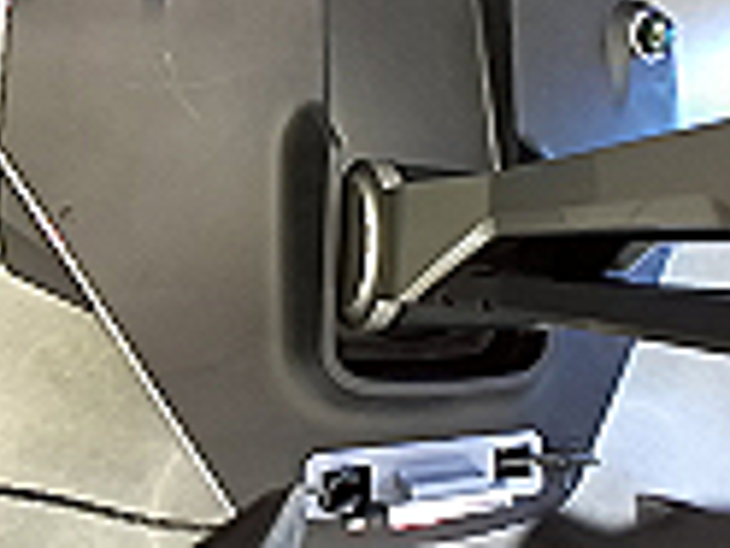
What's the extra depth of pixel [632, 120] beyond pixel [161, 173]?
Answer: 0.181 m
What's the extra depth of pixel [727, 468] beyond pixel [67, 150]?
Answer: 0.726 m
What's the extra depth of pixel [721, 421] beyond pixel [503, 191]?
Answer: 0.837 m
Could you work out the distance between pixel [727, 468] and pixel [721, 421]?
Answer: 0.098 m
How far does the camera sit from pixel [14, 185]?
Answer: 0.361 m
